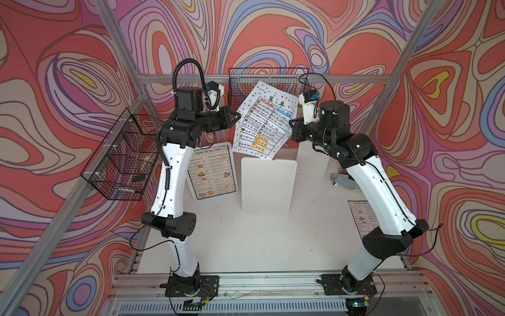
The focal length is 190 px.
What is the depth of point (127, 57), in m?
0.812
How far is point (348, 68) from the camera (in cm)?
90.4
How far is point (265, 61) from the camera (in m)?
0.878
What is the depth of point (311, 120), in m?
0.580
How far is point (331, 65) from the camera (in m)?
0.897
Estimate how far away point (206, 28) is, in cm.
78.1
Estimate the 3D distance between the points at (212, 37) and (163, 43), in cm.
20.9
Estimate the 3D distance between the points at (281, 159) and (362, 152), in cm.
36.7
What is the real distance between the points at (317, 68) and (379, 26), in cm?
26.5
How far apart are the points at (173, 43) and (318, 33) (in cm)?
61.0
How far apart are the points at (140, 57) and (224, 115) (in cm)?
58.8
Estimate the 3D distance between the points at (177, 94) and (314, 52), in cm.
67.4
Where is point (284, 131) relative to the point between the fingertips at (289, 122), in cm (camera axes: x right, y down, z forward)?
-1.8, 3.2, 0.3
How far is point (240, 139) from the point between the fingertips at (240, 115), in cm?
8.7
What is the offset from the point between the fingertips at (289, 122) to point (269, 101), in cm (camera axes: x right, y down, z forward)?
-6.8, -7.9, 2.3
